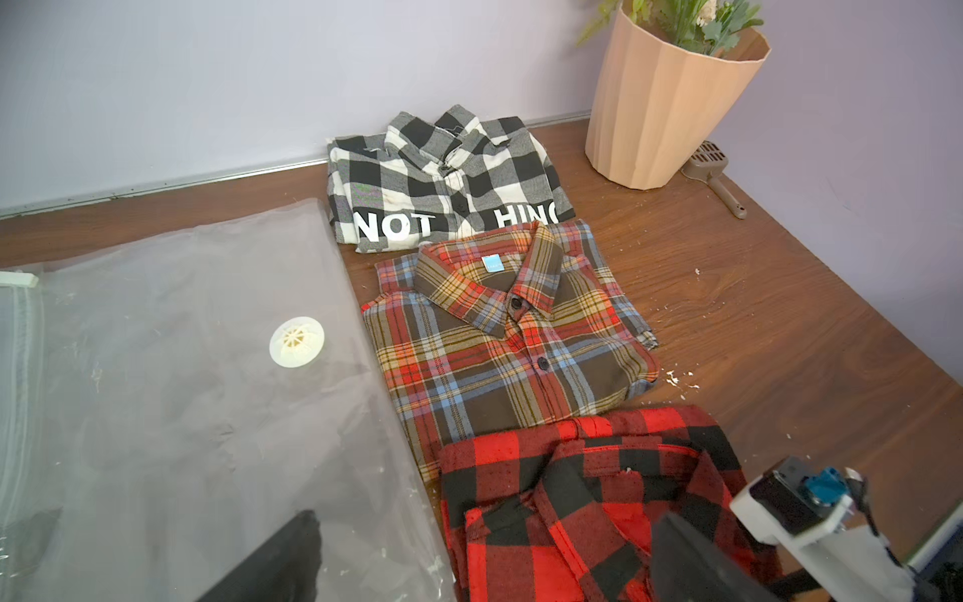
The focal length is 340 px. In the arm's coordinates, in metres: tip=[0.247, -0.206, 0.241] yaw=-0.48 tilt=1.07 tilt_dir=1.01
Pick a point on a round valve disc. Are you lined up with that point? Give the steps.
Round valve disc: at (297, 342)
Going straight down, the gripper lands at: (443, 546)
Offset right in the picture ~ -0.160 m
Offset up in the picture ~ 0.166 m
Picture right, in the arm's axes = (cos(yaw), sin(yaw)) = (cos(-0.48), sin(-0.48)) = (0.887, -0.462)
Picture up, in the arm's axes = (-sin(yaw), cos(yaw)) = (0.462, 0.887)
Move = offset right * picture right + offset up * picture up = -0.160 * (0.887, -0.462) + 0.166 * (0.462, 0.887) = (-0.065, 0.221) m
Target = tip + move = (0.247, -0.206) + (-0.065, 0.221) = (0.182, 0.015) m
Distance to move = sqrt((-0.065)**2 + 0.221**2) = 0.230 m
Lined up (within 0.02 m)? 0.230 >= 0.02, so no
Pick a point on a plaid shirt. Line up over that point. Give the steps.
Plaid shirt: at (510, 354)
Going straight down, the gripper lands at: (443, 546)
Offset right in the picture ~ 0.057 m
Offset up in the picture ~ 0.151 m
Picture right, in the arm's axes = (cos(yaw), sin(yaw)) = (cos(-0.48), sin(-0.48)) = (0.887, -0.462)
Picture up, in the arm's axes = (-sin(yaw), cos(yaw)) = (0.462, 0.887)
Move = offset right * picture right + offset up * picture up = 0.057 * (0.887, -0.462) + 0.151 * (0.462, 0.887) = (0.120, 0.108) m
Target = tip + move = (0.247, -0.206) + (0.120, 0.108) = (0.367, -0.098) m
Distance to move = sqrt(0.120**2 + 0.108**2) = 0.161 m
Lined up before the move (within 0.02 m)? 0.161 >= 0.02, so no
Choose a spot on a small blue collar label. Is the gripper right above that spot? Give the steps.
Small blue collar label: at (492, 264)
Going straight down, the gripper lands at: (443, 546)
Offset right in the picture ~ 0.038 m
Offset up in the picture ~ 0.250 m
Picture right, in the arm's axes = (cos(yaw), sin(yaw)) = (cos(-0.48), sin(-0.48)) = (0.887, -0.462)
Picture up, in the arm's axes = (-sin(yaw), cos(yaw)) = (0.462, 0.887)
Move = offset right * picture right + offset up * picture up = 0.038 * (0.887, -0.462) + 0.250 * (0.462, 0.887) = (0.149, 0.204) m
Target = tip + move = (0.247, -0.206) + (0.149, 0.204) = (0.396, -0.002) m
Distance to move = sqrt(0.149**2 + 0.204**2) = 0.253 m
Lined up (within 0.02 m)? 0.253 >= 0.02, so no
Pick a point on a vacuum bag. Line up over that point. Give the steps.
Vacuum bag: at (181, 397)
Going straight down, the gripper lands at: (443, 546)
Offset right in the picture ~ -0.246 m
Offset up in the picture ~ 0.108 m
Picture right, in the arm's axes = (cos(yaw), sin(yaw)) = (cos(-0.48), sin(-0.48)) = (0.887, -0.462)
Picture up, in the arm's axes = (-sin(yaw), cos(yaw)) = (0.462, 0.887)
Move = offset right * picture right + offset up * picture up = -0.246 * (0.887, -0.462) + 0.108 * (0.462, 0.887) = (-0.168, 0.209) m
Target = tip + move = (0.247, -0.206) + (-0.168, 0.209) = (0.079, 0.003) m
Distance to move = sqrt((-0.168)**2 + 0.209**2) = 0.268 m
Lined up before the move (within 0.02 m)? 0.268 >= 0.02, so no
